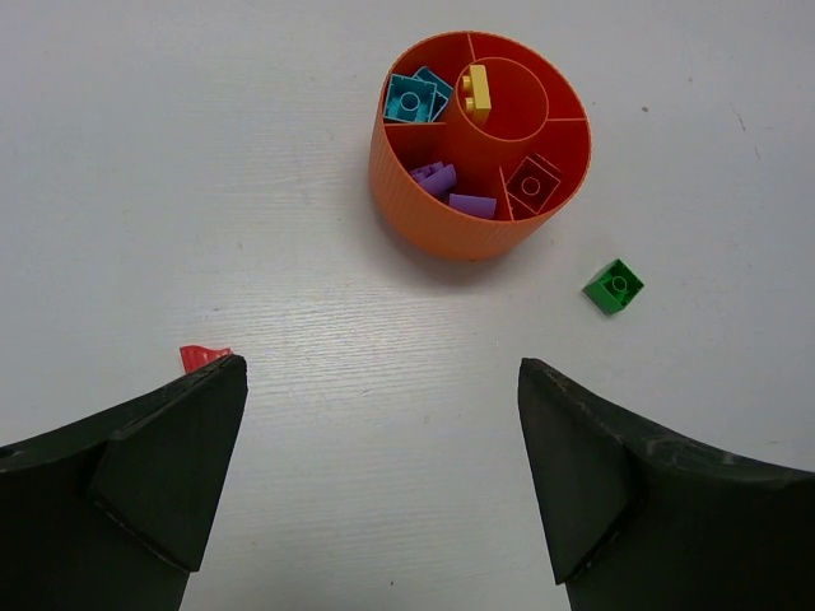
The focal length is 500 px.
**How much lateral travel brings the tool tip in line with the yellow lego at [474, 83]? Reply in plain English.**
That's 51 mm right.

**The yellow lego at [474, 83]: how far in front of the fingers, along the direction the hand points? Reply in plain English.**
220 mm.

